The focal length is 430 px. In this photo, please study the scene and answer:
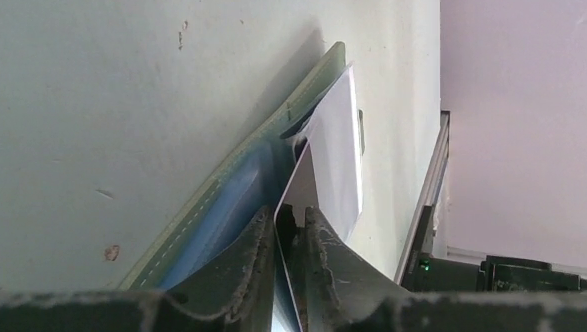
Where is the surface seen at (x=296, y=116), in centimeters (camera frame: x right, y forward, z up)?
(0.1, 16.5, 1.9)

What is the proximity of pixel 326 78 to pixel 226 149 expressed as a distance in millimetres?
71

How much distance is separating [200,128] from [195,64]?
0.70 inches

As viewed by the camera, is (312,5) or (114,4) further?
(312,5)

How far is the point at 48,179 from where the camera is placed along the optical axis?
0.082 meters

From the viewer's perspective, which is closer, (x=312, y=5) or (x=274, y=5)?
(x=274, y=5)

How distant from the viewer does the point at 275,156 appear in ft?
0.500

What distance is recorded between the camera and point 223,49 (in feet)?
0.426

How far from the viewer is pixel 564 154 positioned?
2.076ft

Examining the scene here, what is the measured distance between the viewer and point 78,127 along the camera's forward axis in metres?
0.087

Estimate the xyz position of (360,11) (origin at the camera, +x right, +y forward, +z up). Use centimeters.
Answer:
(3.9, 24.7, 8.9)

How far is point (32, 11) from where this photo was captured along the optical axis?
0.251ft

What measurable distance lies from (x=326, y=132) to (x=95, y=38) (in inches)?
4.26

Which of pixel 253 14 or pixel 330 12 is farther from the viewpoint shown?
pixel 330 12

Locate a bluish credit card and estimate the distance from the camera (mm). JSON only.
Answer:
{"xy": [229, 210], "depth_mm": 130}

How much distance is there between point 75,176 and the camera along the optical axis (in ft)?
0.287

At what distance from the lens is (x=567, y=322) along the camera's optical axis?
0.105ft

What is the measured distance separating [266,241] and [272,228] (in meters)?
0.014
